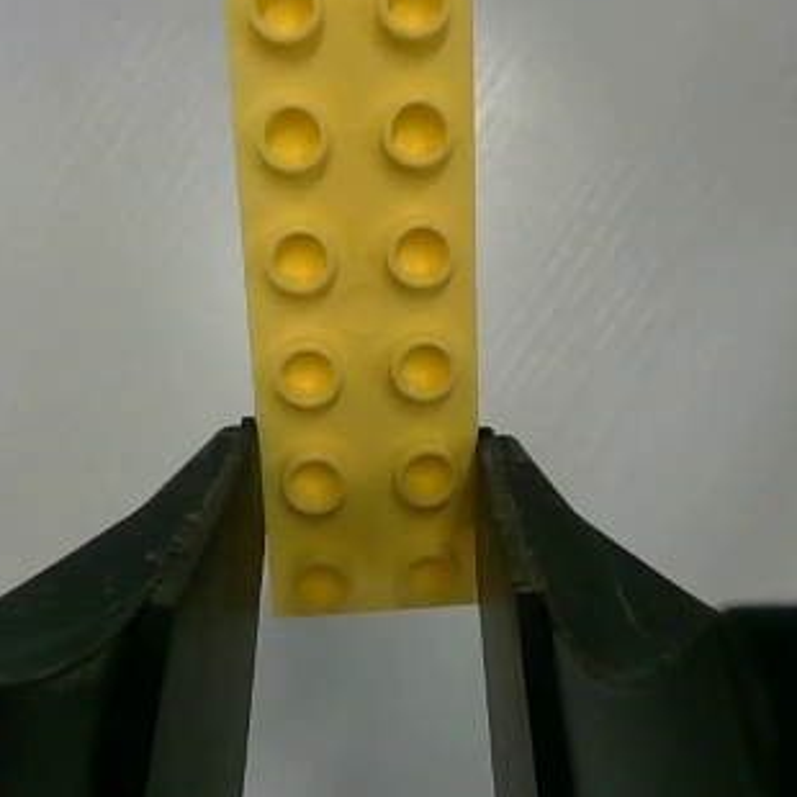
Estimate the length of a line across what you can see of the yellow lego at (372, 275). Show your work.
Physical size ~ 3.1 cm
Opposite edges: (246, 279), (475, 273)
Size in the image = sqrt((475 - 246)**2 + (279 - 273)**2) = 229 px
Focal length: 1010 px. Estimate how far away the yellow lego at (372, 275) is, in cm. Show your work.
Distance from the camera = focal length * physical size / size in the image = 1010 * 3.1 / 229 = 13.7 cm
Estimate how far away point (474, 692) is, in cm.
28.4
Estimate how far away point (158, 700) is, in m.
0.084
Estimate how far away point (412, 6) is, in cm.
13.2
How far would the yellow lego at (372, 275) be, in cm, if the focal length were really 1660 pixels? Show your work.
Distance from the camera = focal length * physical size / size in the image = 1660 * 3.1 / 229 = 22.5 cm
